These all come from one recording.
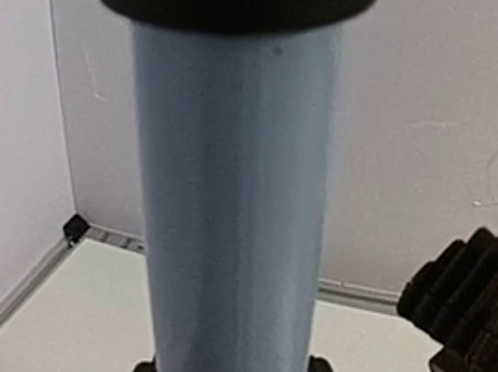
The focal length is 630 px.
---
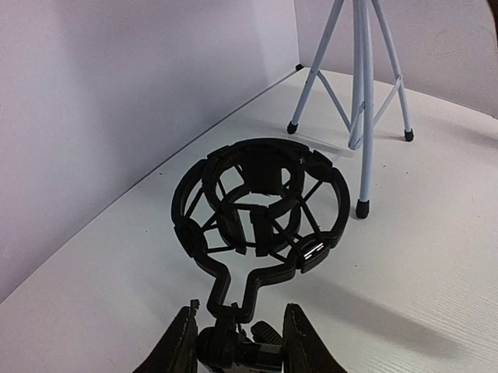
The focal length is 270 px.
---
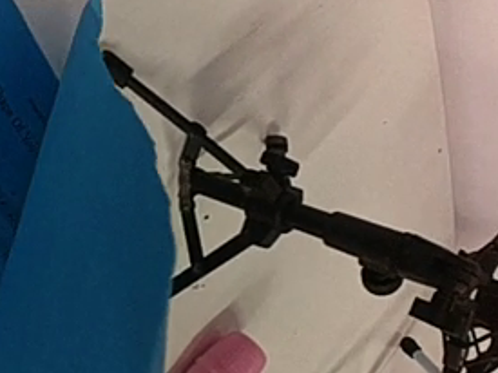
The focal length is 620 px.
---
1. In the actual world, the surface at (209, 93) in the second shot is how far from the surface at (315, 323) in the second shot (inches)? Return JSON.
{"value_in": 20.8}
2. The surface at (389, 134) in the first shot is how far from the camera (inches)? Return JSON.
{"value_in": 22.4}
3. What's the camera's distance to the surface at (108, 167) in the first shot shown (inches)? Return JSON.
{"value_in": 27.4}
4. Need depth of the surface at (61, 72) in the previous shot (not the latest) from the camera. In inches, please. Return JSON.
{"value_in": 13.1}
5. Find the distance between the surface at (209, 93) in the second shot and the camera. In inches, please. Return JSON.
{"value_in": 23.7}
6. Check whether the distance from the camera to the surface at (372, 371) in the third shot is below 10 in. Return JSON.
{"value": false}
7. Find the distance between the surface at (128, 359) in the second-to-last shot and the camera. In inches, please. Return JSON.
{"value_in": 9.9}
